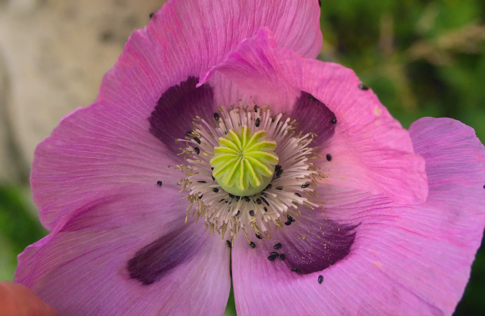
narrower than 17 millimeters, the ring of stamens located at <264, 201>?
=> no
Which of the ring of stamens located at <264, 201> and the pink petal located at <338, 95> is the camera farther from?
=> ring of stamens
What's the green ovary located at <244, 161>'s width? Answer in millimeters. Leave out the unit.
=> 15
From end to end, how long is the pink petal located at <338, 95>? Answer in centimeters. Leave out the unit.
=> 5.0
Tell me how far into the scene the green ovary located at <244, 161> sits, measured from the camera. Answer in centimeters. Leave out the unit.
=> 16.0
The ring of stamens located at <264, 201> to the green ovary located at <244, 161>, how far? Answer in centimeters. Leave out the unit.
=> 1.6
